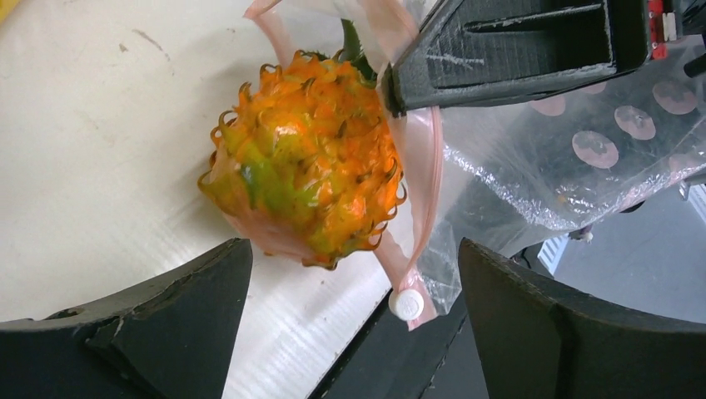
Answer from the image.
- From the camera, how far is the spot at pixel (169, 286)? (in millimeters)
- About 92 mm.
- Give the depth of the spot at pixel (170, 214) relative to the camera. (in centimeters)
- Roughly 21.0 cm.
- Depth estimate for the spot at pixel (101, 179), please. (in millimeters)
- Estimated at 197 mm.
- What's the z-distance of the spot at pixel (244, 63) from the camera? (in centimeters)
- Depth: 25.7 cm.
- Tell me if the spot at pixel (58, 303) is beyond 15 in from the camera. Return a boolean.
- False
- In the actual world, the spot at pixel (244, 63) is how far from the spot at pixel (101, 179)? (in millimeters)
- ~121 mm
